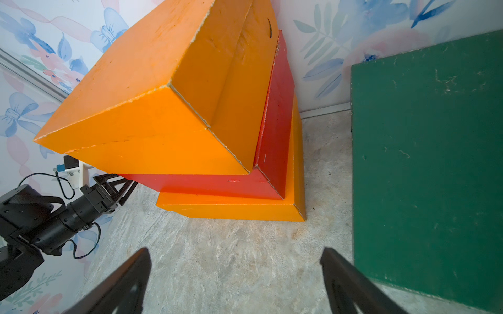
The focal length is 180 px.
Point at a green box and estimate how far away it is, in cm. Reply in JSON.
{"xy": [424, 163], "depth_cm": 22.1}
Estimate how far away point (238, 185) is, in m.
0.274
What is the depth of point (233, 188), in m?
0.292
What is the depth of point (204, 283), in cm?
40.6
